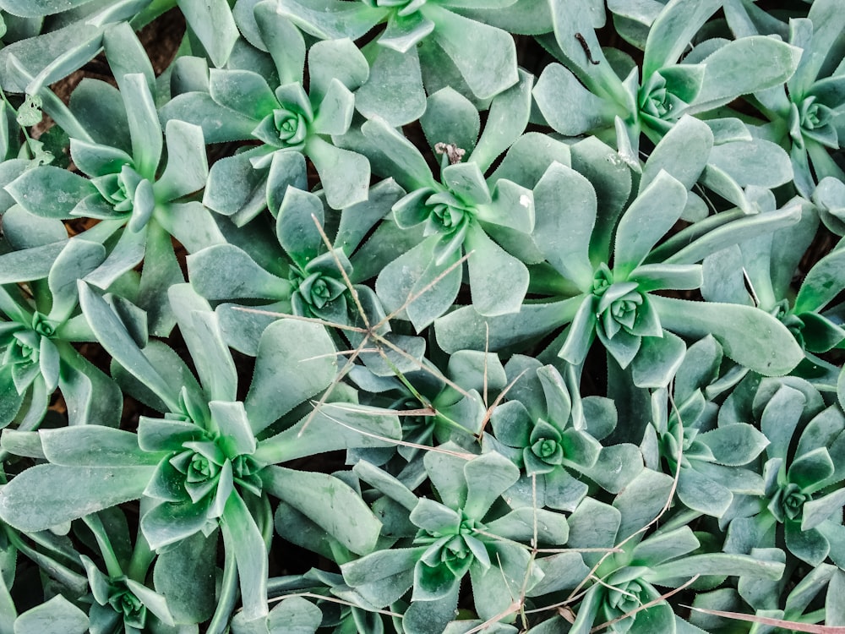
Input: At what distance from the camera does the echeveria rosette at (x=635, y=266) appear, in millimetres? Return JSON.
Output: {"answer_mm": 480}
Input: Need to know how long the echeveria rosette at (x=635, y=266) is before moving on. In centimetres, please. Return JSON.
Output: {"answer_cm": 14.5}
